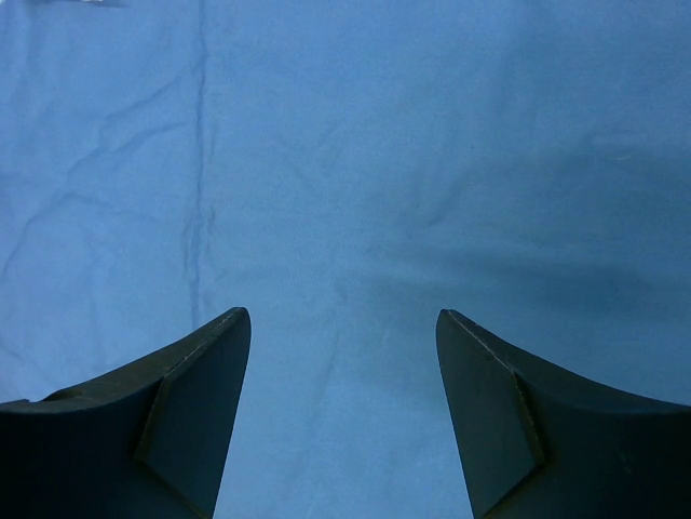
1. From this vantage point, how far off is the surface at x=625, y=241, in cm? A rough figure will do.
19 cm
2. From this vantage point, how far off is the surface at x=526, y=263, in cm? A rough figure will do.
20 cm
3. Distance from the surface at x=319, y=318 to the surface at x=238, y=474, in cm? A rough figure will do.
14 cm
